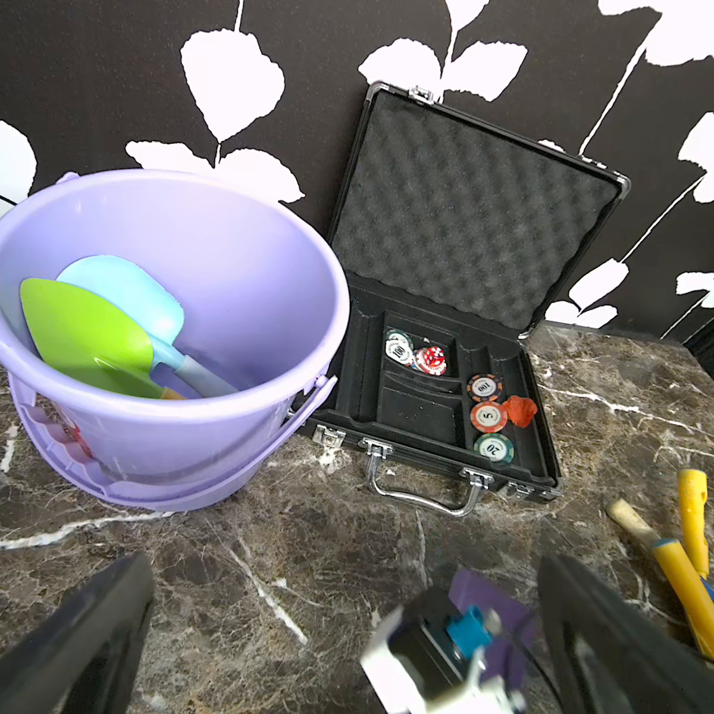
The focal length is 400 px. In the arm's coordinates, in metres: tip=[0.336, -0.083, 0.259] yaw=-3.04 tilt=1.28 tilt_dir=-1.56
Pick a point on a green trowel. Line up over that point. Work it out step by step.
Green trowel: at (91, 337)
Where the gripper would land: (238, 708)
Offset right in the image ~ -0.143 m
Offset up in the image ~ 0.169 m
Image right, in the arm's axes = (cos(yaw), sin(yaw)) = (cos(-3.04), sin(-3.04)) = (-0.995, -0.101)
Image up, in the arm's axes = (-sin(yaw), cos(yaw)) = (0.101, -0.995)
Move = offset right * image right + offset up * image up = -0.143 * (-0.995, -0.101) + 0.169 * (0.101, -0.995) = (0.159, -0.154) m
New position = tip + move = (0.336, -0.083) + (0.159, -0.154) = (0.495, -0.237) m
Length of the move = sqrt(0.159**2 + (-0.154)**2) = 0.221 m
Already lined up (within 0.02 m)? 0.221 >= 0.02, so no
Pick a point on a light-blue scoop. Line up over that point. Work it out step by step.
Light-blue scoop: at (127, 296)
Where the gripper would land: (238, 708)
Offset right in the image ~ -0.132 m
Offset up in the image ~ 0.206 m
Image right, in the arm's axes = (cos(yaw), sin(yaw)) = (cos(-3.04), sin(-3.04)) = (-0.995, -0.101)
Image up, in the arm's axes = (-sin(yaw), cos(yaw)) = (0.101, -0.995)
Move = offset right * image right + offset up * image up = -0.132 * (-0.995, -0.101) + 0.206 * (0.101, -0.995) = (0.152, -0.192) m
New position = tip + move = (0.336, -0.083) + (0.152, -0.192) = (0.488, -0.275) m
Length of the move = sqrt(0.152**2 + (-0.192)**2) = 0.245 m
Already lined up (within 0.02 m)? 0.245 >= 0.02, so no
